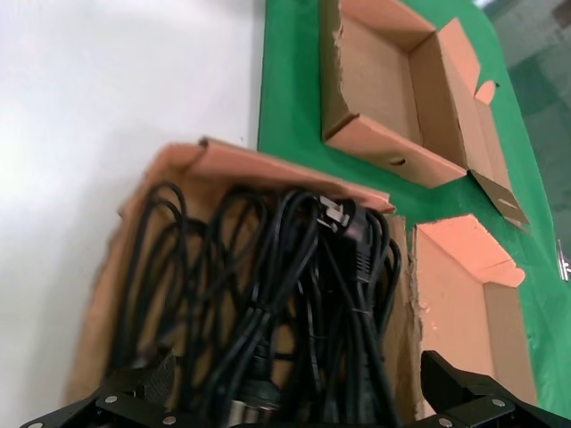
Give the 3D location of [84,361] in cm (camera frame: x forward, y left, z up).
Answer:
(19.2, 11.3, -8.1)

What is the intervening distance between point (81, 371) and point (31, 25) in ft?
0.803

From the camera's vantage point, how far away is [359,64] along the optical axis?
0.456 meters

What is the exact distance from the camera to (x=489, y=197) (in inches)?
18.13

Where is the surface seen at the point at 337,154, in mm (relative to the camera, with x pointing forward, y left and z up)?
(372, -53, 65)

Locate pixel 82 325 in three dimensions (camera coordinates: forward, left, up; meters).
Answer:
(0.203, 0.120, -0.064)

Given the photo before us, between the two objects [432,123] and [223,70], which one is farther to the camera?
[432,123]

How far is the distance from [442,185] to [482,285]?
0.437ft

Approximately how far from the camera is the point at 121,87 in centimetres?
27.5

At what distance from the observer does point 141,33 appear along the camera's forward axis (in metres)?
0.303

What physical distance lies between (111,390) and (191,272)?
0.451 ft

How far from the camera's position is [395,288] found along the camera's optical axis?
0.962 feet

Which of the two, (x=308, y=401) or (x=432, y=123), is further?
(x=432, y=123)

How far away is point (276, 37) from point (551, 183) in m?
2.925

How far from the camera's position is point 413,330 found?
28.8 centimetres

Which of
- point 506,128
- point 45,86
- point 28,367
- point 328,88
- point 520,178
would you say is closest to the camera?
point 28,367

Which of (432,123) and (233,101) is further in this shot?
(432,123)

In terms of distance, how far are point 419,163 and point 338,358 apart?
24.0 cm

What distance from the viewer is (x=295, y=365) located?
0.256m

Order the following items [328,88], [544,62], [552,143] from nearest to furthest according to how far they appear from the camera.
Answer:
[328,88] < [552,143] < [544,62]

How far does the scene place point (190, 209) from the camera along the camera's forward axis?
0.862 feet

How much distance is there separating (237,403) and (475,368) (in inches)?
10.63

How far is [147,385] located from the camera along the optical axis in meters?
0.115
